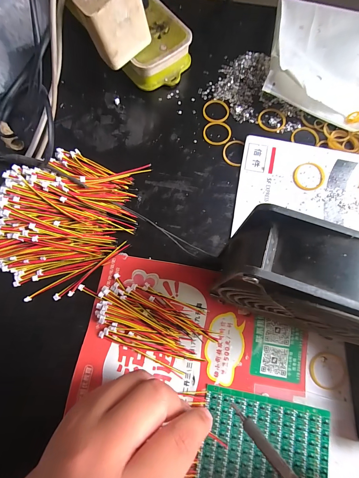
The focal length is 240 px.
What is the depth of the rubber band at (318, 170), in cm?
25.0
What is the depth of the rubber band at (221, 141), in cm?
26.4
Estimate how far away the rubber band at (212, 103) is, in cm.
27.1
